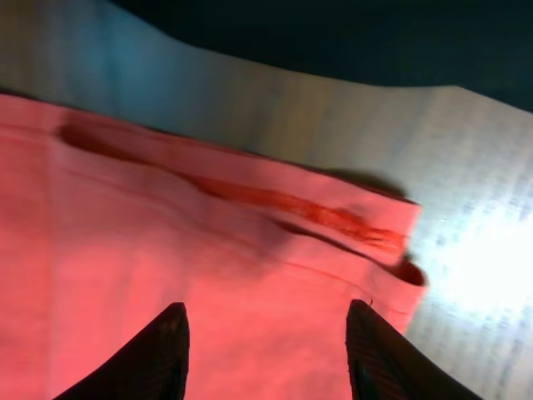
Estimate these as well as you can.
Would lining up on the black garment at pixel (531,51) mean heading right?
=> Yes
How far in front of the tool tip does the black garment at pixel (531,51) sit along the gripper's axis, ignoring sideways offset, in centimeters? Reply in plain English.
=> Projected onto the approach axis, the distance from the fingertips to the black garment at pixel (531,51) comes to 4.8 cm.
